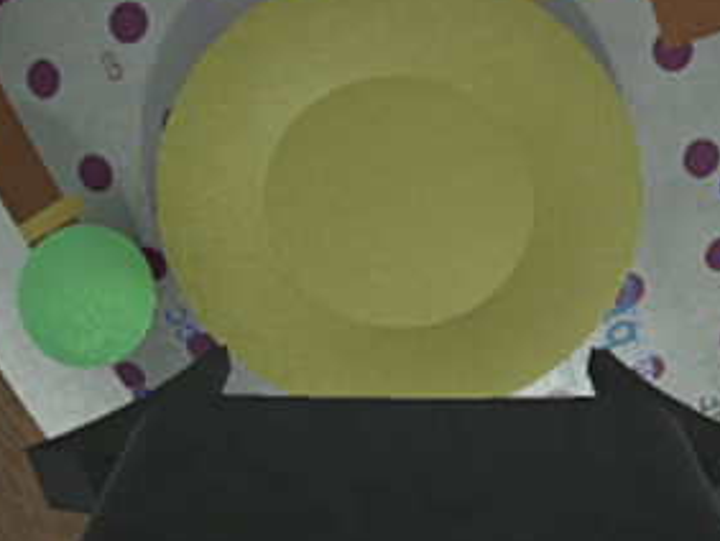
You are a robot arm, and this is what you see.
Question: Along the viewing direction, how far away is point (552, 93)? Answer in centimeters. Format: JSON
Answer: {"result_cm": 20.8}

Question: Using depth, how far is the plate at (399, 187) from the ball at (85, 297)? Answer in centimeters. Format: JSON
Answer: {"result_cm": 12.1}

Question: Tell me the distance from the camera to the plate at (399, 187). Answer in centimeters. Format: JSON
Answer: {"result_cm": 23.7}

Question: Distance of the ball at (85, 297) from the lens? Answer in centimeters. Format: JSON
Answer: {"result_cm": 21.6}

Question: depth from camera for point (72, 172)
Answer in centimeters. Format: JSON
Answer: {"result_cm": 24.9}

